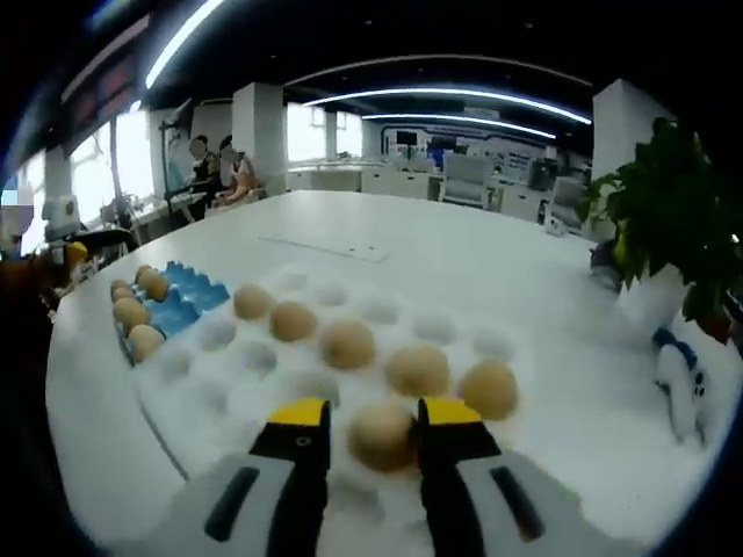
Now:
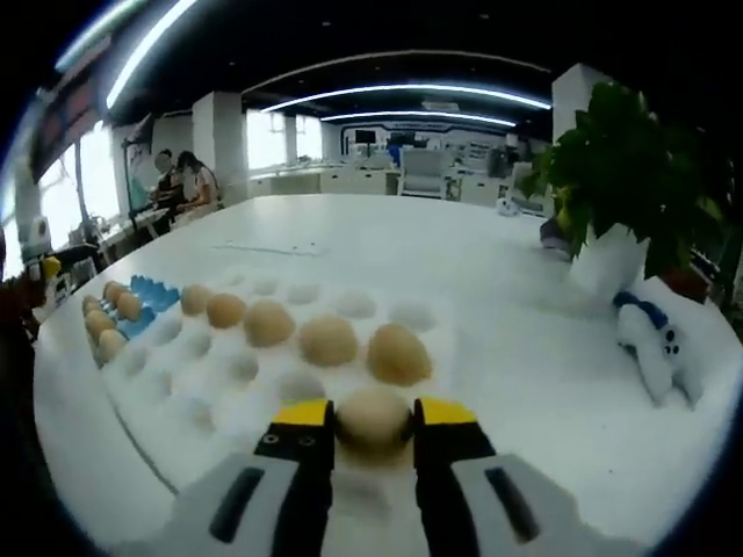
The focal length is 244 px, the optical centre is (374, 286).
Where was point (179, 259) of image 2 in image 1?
[222, 249]
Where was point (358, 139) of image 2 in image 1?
[398, 140]
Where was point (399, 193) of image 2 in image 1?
[441, 198]
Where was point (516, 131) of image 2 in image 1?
[555, 144]
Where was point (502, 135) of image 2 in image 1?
[541, 146]
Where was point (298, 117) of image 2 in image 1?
[339, 114]
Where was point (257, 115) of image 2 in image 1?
[297, 109]
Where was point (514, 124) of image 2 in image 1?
[554, 137]
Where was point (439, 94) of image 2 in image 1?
[480, 101]
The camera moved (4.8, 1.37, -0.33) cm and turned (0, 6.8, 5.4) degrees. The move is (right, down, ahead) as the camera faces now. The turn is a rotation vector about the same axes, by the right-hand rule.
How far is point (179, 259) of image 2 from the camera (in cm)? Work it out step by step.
In image 1: (222, 249)
Lens distortion: too large to triangulate
Depth by eye ≈ 40.2 cm
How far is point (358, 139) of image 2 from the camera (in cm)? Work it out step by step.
In image 1: (398, 140)
Lens distortion: too large to triangulate
Depth by eye ≈ 479.2 cm
